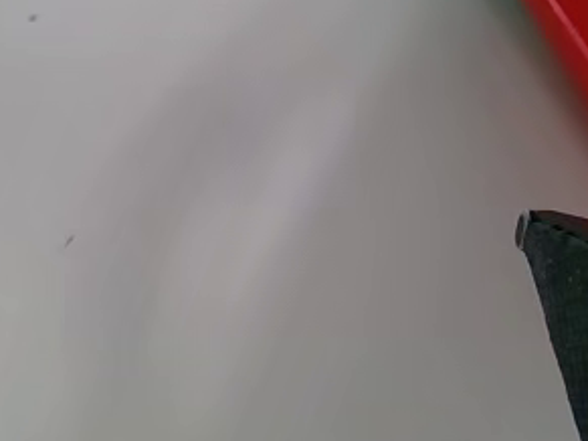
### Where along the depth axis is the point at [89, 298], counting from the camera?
178 mm

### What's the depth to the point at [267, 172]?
200 mm

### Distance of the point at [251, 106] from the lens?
213 mm

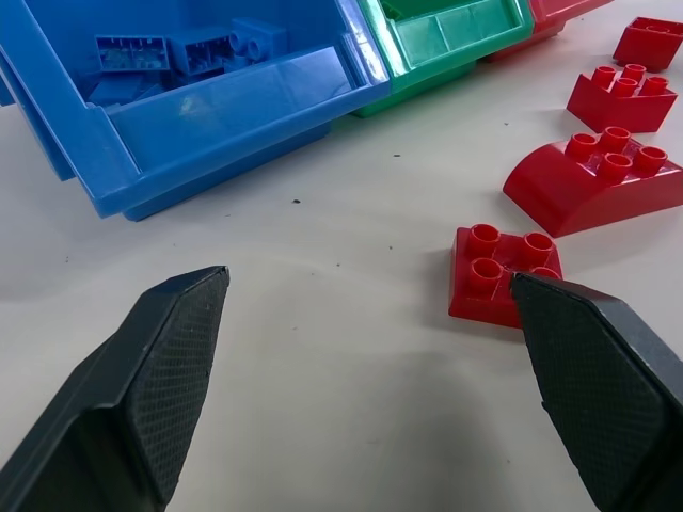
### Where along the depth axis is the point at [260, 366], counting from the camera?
112 mm

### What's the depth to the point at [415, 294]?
130 mm

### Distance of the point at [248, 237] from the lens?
151 mm

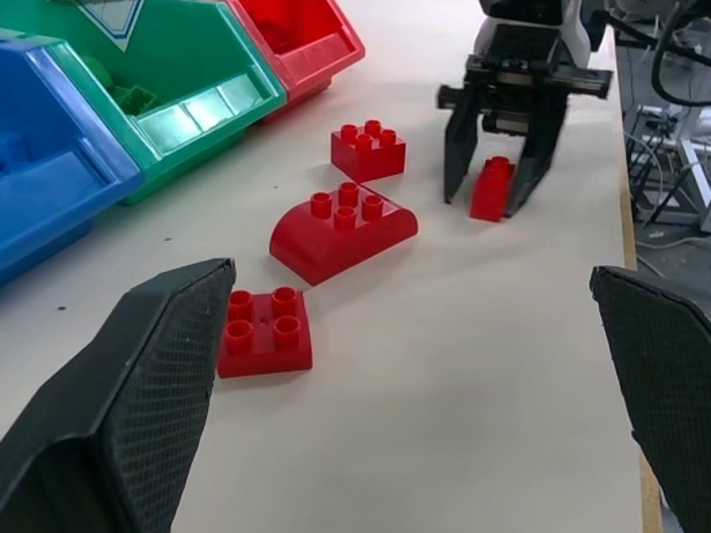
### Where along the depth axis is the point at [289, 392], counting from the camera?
176 mm

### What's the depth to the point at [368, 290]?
222 mm

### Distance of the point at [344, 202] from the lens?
245 mm

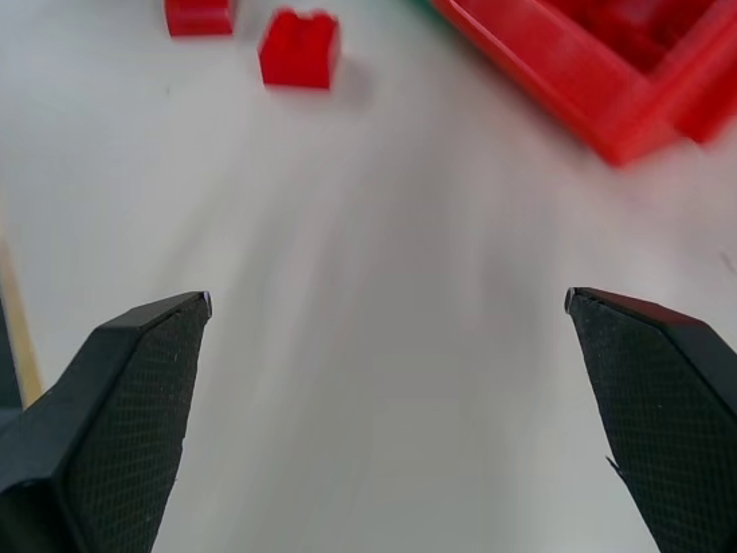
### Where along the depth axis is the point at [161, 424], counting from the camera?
78 mm

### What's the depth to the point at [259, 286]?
191 mm

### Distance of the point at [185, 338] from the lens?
91 mm

